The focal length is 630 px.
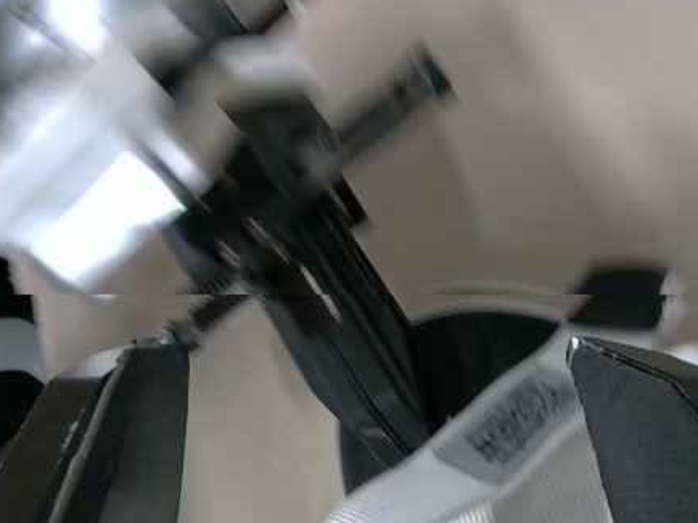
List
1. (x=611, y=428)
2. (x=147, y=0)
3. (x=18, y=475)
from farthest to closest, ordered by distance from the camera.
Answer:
(x=147, y=0)
(x=611, y=428)
(x=18, y=475)

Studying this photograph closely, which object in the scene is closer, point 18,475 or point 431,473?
point 18,475

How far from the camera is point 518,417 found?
12.4cm

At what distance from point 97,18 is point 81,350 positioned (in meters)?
0.12

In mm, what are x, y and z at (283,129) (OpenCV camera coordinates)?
(-15, -29, 140)

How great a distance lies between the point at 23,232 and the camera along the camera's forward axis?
0.12m

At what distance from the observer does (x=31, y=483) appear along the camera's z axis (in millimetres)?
58

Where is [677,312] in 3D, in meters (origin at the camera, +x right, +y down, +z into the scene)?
(0.070, 0.011, 0.136)

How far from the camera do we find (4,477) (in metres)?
0.06

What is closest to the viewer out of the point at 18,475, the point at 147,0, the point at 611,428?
the point at 18,475

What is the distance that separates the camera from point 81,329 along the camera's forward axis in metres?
0.21

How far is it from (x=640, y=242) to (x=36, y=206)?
0.421 feet

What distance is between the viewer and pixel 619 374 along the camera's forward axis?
0.09 meters

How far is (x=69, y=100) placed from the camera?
118 millimetres

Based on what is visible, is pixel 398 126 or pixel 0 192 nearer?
pixel 0 192

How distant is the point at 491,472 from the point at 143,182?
8.8 cm

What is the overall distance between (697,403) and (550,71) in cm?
11.1

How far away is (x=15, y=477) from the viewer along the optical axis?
5.9 cm

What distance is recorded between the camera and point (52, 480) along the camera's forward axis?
5.8cm

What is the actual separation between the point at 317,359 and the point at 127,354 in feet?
0.22

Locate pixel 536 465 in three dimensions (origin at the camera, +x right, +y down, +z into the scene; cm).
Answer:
(3.6, 3.9, 12.0)

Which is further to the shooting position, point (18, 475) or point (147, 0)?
point (147, 0)

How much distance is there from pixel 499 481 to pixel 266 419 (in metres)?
0.08
